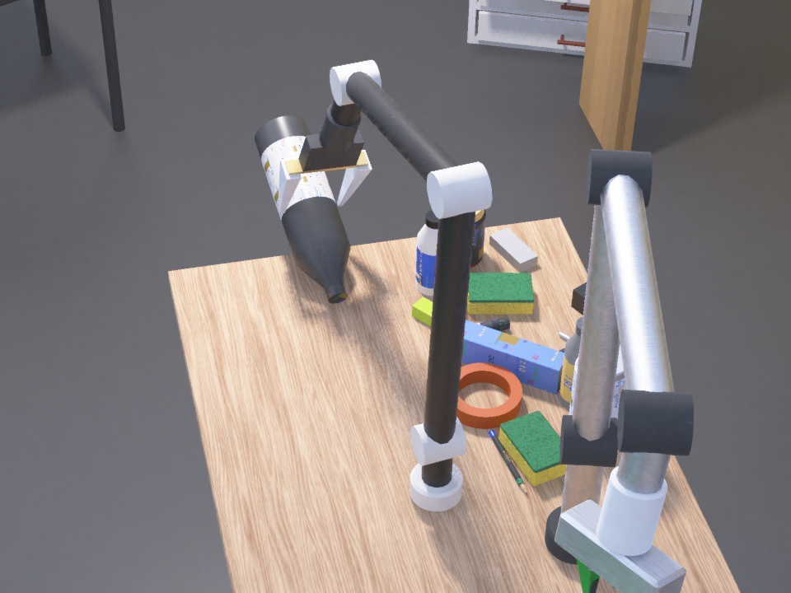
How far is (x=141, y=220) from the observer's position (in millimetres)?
3768

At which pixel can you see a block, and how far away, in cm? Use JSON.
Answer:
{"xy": [513, 249], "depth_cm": 263.9}

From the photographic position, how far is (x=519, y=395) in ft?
7.856

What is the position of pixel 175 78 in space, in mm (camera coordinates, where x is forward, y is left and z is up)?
(4177, 541, 535)

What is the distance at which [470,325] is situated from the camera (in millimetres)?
2465

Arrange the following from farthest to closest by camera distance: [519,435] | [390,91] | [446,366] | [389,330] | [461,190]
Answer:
[390,91] > [389,330] > [519,435] > [446,366] > [461,190]

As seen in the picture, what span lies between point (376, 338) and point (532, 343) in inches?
9.29

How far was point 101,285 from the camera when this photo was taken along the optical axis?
3605 mm

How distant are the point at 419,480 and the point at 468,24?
2230 millimetres

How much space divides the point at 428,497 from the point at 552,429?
0.693ft

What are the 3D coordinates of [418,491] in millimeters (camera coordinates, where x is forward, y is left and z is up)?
(2248, -30, -257)

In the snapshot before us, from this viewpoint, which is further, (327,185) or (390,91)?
(390,91)

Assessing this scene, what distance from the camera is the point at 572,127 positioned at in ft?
13.303

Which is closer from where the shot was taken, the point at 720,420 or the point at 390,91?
the point at 720,420

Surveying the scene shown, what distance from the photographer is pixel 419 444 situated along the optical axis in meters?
2.199

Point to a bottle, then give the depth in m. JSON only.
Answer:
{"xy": [306, 208], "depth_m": 2.573}

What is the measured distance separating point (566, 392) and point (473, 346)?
15.3 cm

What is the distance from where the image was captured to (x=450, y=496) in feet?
7.367

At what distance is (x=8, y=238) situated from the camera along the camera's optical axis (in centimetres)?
371.4
